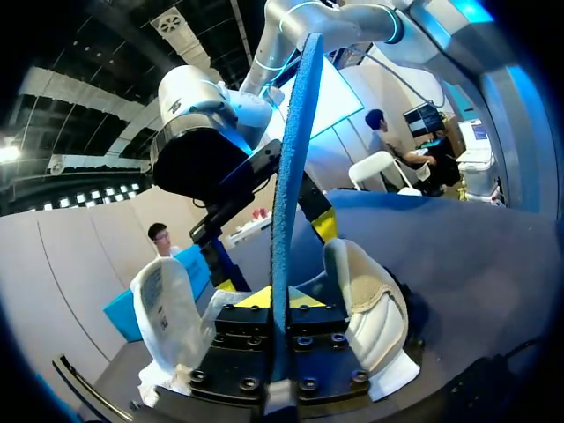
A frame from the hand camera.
Query: Is the shoe at (374, 312) more remote from the camera than point (318, 159)? Answer yes or no.
Result: No.
Query: Where along the depth axis is point (404, 196), counting from the camera? Roughly is fine.
Result: Point (404, 196) is at a depth of 0.4 metres.
Query: Of point (376, 146) and point (146, 215), which sits deeper in the scene?
Result: Of point (376, 146) and point (146, 215), the camera is farther from point (146, 215).
Query: How far into the scene is point (275, 130), counting from the camera? Roughly is fine.
Result: Seen from the camera, point (275, 130) lies at a depth of 1.9 metres.
Query: Estimate how far from the lens point (136, 122) is. Roughly is fine.
Result: The camera is separated from point (136, 122) by 3.2 metres.
Query: How far off is point (256, 217) from whoever took this picture? Roughly is fine.
Result: From the viewpoint of this photo, point (256, 217) is 2.0 metres away.
